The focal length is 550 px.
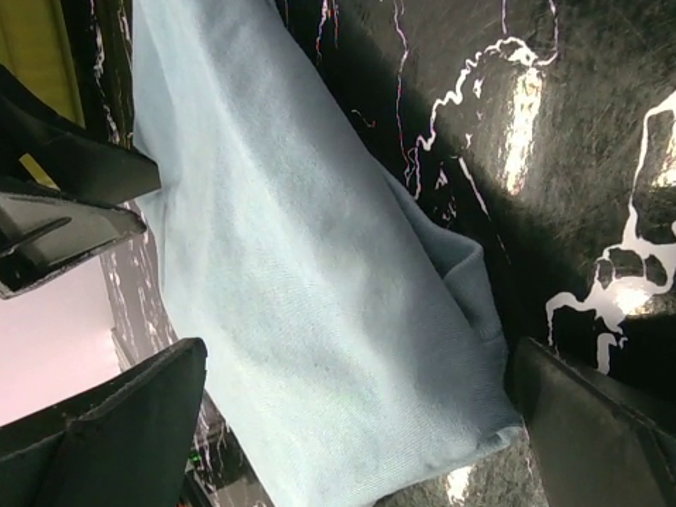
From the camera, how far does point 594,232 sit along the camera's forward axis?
0.400ft

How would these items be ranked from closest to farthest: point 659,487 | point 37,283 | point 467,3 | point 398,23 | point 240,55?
1. point 659,487
2. point 467,3
3. point 398,23
4. point 240,55
5. point 37,283

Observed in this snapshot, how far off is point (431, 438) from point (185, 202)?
0.19 m

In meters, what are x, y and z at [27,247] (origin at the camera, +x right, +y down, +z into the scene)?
(-0.167, -0.003, 0.305)

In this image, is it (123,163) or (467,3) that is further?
(123,163)

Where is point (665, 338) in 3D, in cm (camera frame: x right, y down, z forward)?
(7.0, 1.8, 11.3)

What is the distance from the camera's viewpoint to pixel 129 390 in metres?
0.10

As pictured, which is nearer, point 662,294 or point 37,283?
point 662,294

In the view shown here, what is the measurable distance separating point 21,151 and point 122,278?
14.27 inches

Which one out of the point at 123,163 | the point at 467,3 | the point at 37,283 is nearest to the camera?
the point at 467,3

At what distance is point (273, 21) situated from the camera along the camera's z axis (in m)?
0.20

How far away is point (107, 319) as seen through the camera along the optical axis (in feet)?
2.92

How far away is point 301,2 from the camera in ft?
0.65

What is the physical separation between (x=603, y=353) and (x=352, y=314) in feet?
0.23

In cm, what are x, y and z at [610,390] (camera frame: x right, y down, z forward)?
(5.1, 2.5, 9.9)

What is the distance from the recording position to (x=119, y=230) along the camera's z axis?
299mm

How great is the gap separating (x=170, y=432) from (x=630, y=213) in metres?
0.11

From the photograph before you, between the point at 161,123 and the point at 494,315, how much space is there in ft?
0.71

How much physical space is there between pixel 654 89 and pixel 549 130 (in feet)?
0.08

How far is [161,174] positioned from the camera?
0.32m

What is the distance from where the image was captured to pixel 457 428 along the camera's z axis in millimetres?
138

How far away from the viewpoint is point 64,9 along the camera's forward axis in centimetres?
53.3

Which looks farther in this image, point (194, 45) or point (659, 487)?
point (194, 45)
